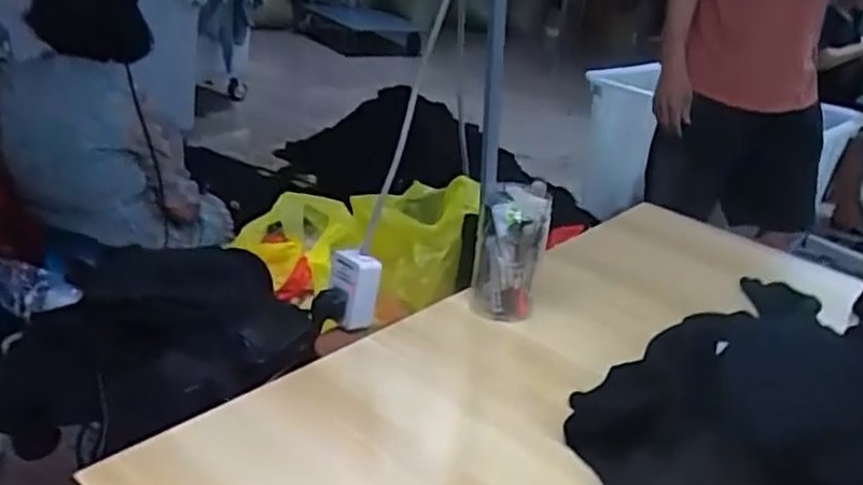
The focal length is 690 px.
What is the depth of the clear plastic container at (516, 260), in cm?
86.4
